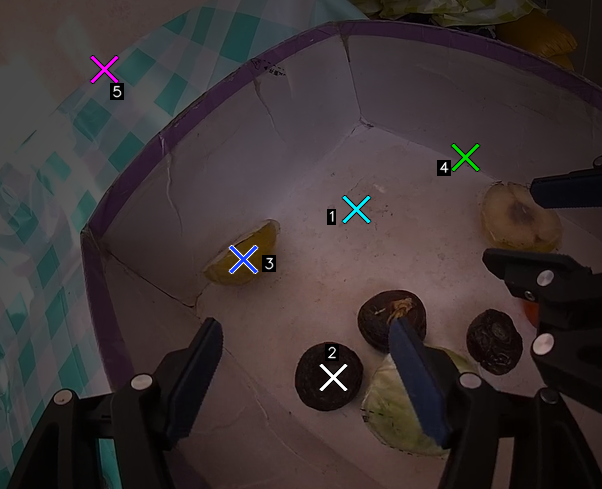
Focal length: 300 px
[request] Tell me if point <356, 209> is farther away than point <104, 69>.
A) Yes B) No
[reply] B
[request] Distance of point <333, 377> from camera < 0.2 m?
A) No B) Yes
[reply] B
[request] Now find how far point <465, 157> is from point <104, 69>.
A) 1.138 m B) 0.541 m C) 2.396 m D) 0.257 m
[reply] B
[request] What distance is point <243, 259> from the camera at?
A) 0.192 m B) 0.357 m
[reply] A
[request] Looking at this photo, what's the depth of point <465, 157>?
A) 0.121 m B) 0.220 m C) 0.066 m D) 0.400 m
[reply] B
